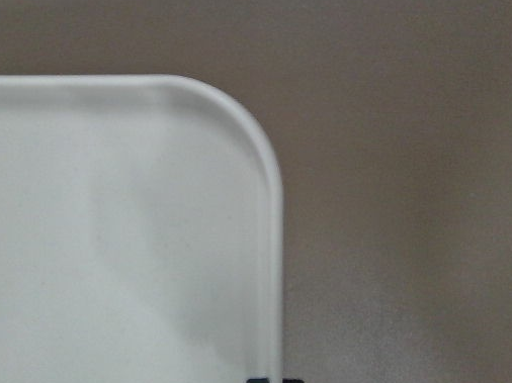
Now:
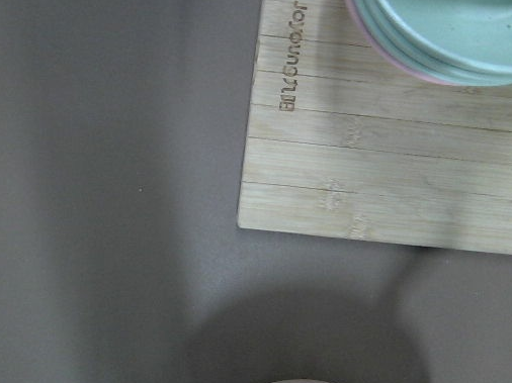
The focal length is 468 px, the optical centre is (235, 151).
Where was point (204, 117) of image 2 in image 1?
out of view
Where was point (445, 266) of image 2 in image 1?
out of view
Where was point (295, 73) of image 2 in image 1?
out of view
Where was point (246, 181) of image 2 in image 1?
out of view
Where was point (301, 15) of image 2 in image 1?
out of view
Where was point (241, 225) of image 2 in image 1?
out of view
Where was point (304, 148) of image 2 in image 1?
out of view
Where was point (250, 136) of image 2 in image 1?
out of view
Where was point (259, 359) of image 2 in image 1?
out of view
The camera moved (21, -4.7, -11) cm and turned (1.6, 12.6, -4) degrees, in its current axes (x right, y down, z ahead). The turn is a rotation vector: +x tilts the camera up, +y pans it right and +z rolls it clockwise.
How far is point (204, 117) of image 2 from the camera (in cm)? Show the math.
Match in image 1: out of view, so can't triangulate
Depth by eye ≈ 32.3 cm
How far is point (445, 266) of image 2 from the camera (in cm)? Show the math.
Match in image 1: out of view, so can't triangulate
Depth by eye ≈ 34.4 cm
